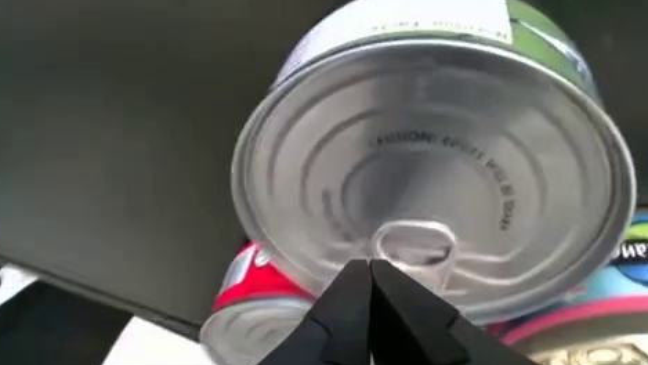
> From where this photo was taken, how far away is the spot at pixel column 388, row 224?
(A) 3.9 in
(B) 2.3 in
A
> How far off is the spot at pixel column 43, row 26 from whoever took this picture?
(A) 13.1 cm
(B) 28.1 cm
A
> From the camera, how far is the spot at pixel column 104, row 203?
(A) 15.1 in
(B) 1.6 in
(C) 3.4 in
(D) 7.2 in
D
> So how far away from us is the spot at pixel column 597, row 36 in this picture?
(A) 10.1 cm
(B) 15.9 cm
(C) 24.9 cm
A
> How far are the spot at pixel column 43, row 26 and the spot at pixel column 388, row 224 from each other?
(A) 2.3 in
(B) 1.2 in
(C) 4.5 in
C
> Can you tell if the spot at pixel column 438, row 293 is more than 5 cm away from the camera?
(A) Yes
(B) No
A
